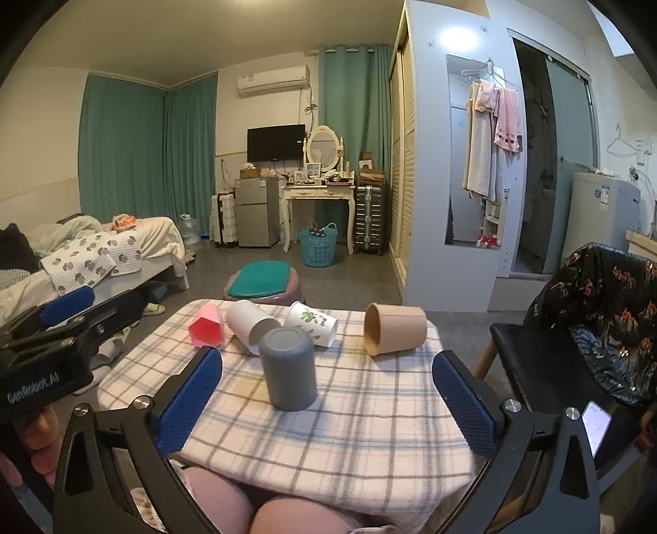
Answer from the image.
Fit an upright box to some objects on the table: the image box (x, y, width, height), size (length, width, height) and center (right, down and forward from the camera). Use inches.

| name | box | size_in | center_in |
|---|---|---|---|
| gray cup | [259, 327, 58, 84] | [2.5, 2.0, 4.0] | [-2.0, 5.4, 12.0] |

